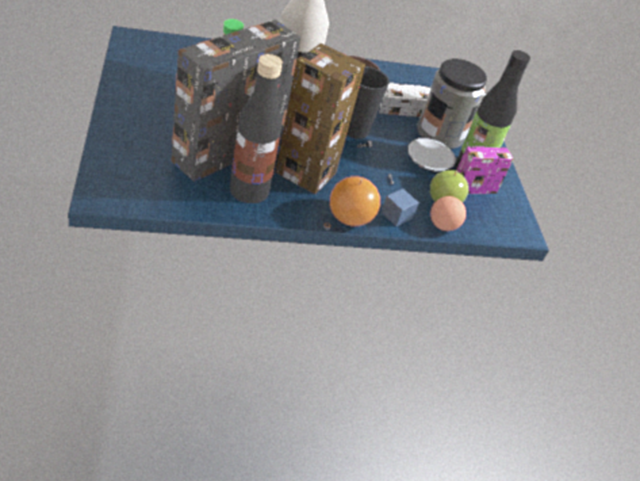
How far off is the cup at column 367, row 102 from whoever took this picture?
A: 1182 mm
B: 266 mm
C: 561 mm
A: 1182 mm
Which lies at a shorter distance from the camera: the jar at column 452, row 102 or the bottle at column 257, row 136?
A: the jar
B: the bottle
B: the bottle
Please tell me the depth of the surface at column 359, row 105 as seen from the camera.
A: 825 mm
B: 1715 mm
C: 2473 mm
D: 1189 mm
D: 1189 mm
